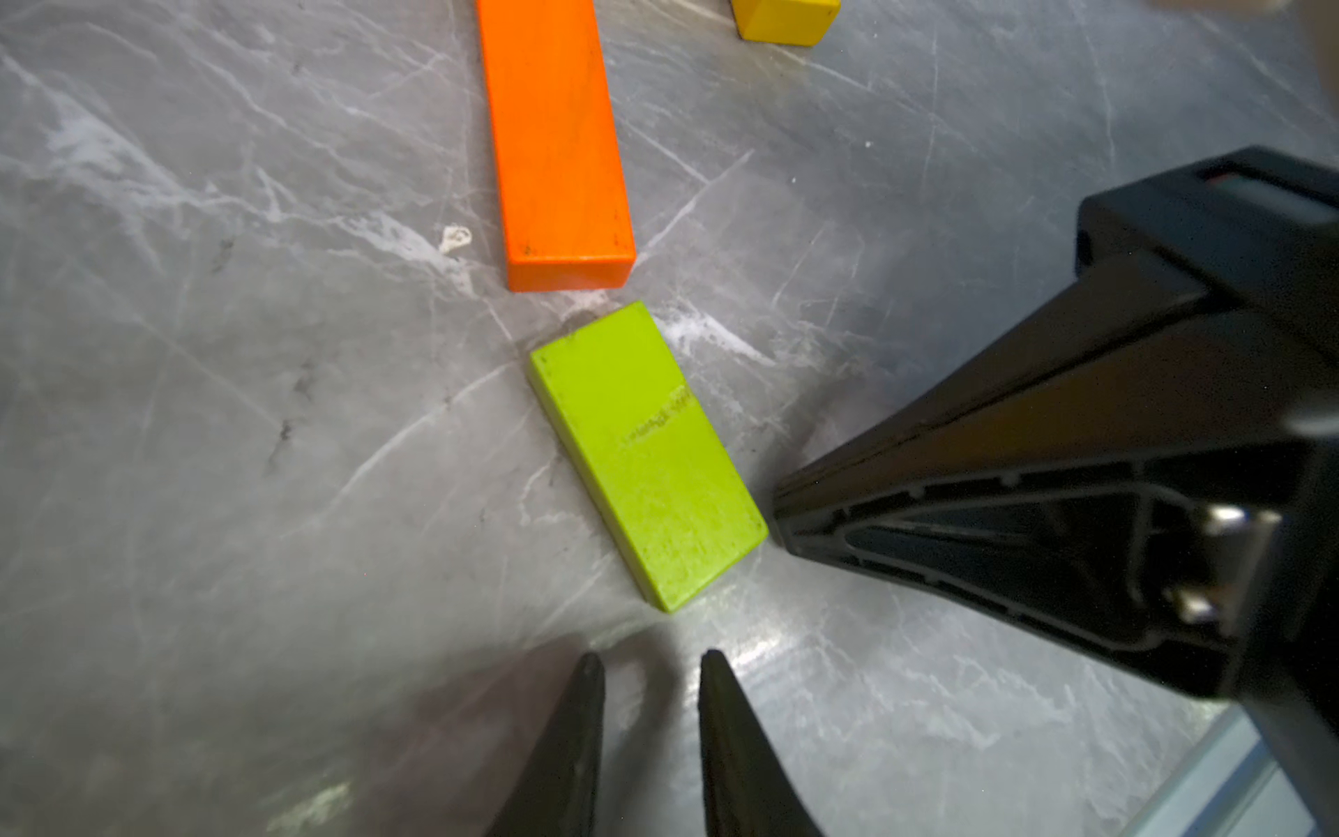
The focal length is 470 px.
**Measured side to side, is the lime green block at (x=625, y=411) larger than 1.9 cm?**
yes

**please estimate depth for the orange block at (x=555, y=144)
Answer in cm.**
It's roughly 10.8 cm from the lens.

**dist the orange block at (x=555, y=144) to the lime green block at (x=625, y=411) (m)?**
Straight line: 0.060 m.

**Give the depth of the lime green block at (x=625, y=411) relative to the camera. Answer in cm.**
10.1 cm, roughly.

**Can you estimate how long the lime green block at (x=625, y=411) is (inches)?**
It measures roughly 2.3 in.

